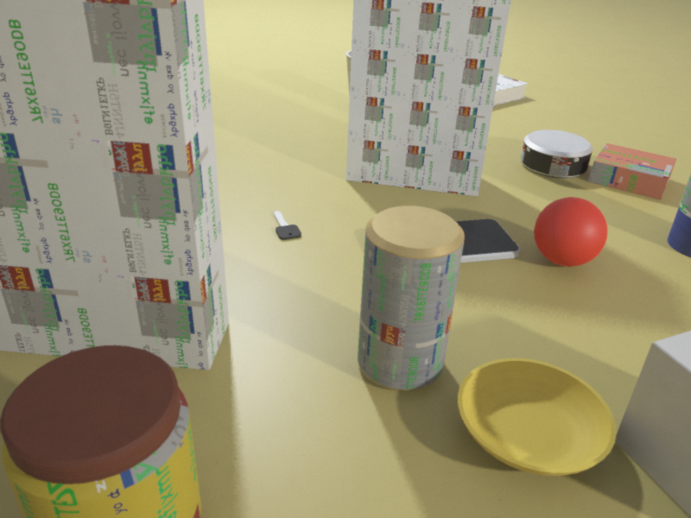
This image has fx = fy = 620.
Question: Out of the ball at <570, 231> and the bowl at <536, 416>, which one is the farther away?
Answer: The ball

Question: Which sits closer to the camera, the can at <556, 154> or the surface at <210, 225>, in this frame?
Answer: The surface at <210, 225>

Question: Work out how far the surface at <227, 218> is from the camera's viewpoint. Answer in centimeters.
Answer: Around 66.5 cm

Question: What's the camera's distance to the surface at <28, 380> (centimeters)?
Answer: Around 31.2 cm

